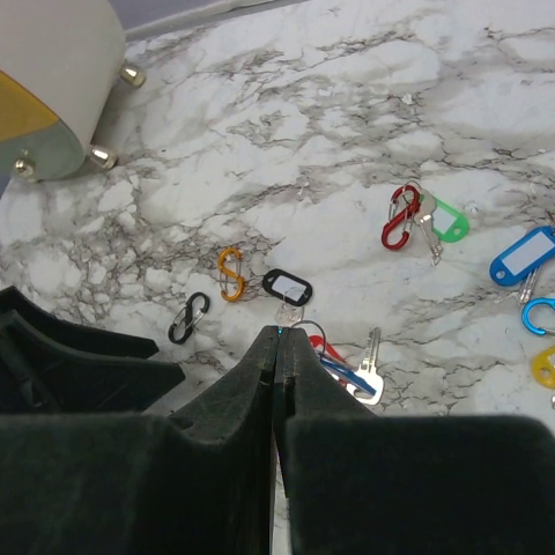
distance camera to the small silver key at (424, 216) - 33.1 cm
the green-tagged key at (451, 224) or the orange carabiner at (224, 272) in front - the green-tagged key
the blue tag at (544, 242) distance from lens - 28.2 cm
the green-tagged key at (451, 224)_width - 2.8 cm
